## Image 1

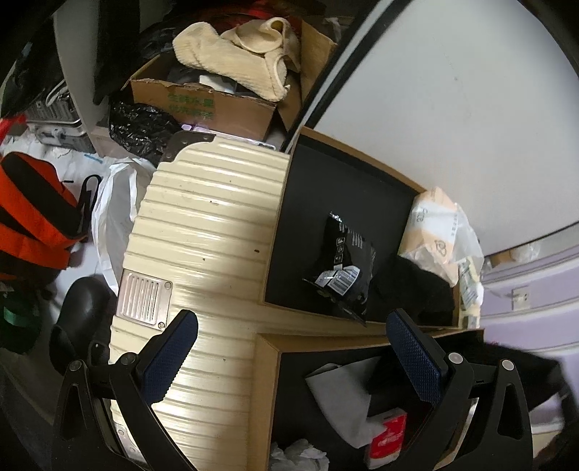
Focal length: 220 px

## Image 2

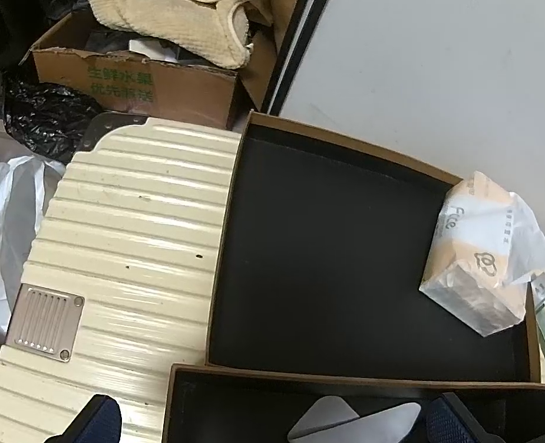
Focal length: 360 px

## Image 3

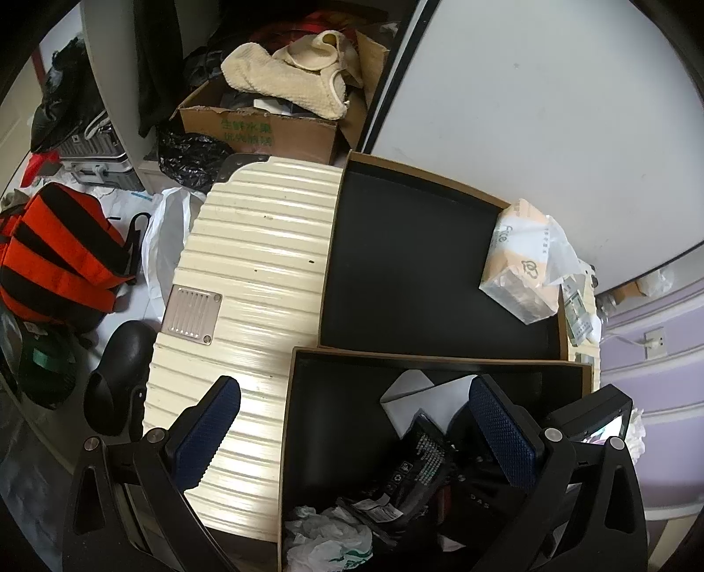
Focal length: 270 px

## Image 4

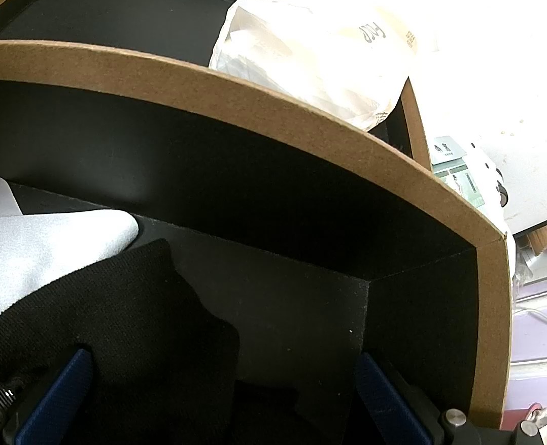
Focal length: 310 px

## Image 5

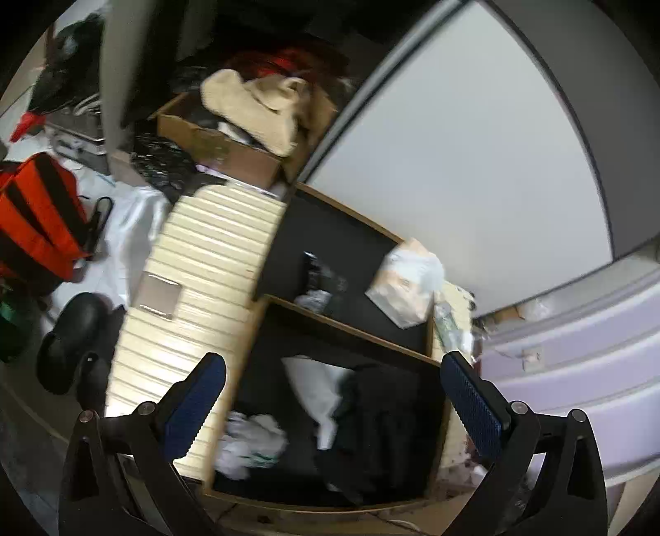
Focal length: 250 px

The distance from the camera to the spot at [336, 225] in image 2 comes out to 0.31 m.
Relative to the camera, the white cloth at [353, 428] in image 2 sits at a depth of 0.22 m.
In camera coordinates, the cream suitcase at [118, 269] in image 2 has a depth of 0.25 m.
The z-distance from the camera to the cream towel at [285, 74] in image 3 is 0.32 m.
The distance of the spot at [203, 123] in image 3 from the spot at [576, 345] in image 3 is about 0.75 m.
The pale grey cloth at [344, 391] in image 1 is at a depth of 0.20 m.
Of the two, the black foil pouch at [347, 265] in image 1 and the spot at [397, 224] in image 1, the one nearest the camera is the black foil pouch at [347, 265] in image 1.
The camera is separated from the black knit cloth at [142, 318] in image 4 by 0.09 m.
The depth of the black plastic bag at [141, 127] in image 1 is 0.36 m.
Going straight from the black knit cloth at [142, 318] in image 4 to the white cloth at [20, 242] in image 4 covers 0.06 m.
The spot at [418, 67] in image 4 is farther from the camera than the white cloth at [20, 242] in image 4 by 0.19 m.
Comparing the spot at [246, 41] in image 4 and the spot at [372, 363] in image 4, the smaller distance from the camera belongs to the spot at [372, 363] in image 4.
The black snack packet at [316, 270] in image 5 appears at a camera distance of 0.35 m.
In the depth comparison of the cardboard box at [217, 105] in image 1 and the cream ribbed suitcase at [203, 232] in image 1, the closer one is the cream ribbed suitcase.
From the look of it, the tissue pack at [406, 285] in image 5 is 0.37 m from the camera.
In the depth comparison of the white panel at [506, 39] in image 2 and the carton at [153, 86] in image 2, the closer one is the white panel.
